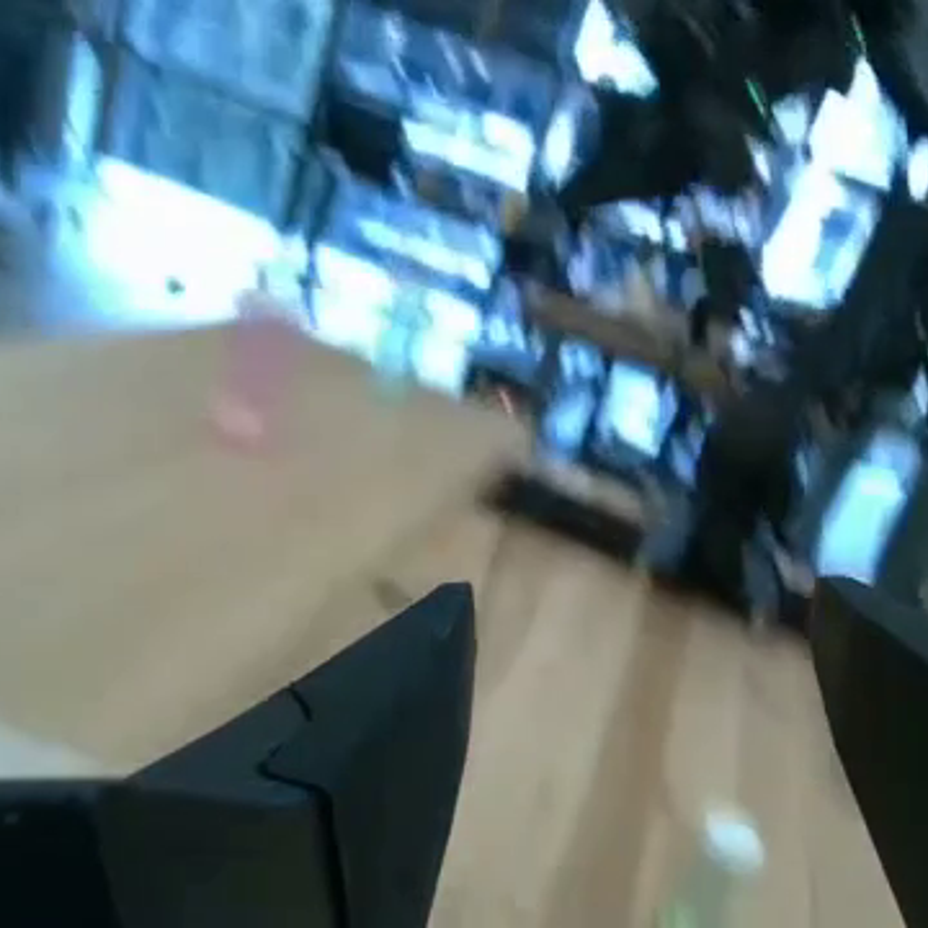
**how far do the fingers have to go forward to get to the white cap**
The white cap is 18.4 cm ahead.

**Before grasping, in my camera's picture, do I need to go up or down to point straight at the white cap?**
Down in the wrist-cam view.

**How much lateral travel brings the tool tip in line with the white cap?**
5.9 cm to the right or so.

